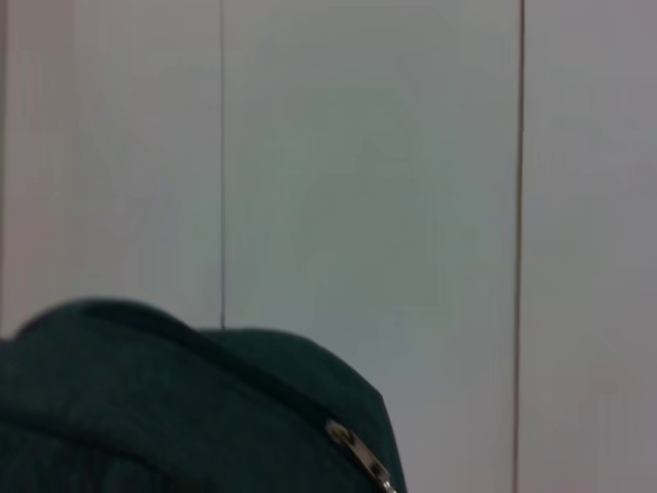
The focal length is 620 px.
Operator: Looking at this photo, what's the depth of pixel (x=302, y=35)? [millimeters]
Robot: 615 mm
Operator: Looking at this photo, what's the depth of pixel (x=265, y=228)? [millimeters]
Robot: 654 mm
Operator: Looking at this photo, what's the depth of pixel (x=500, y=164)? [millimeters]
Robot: 477 mm
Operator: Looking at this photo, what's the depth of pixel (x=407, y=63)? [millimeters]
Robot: 532 mm
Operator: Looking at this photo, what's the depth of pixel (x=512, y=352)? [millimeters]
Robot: 475 mm
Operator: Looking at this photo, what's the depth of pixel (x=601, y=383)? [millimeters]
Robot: 435 mm
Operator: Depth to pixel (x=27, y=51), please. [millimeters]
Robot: 1072 mm
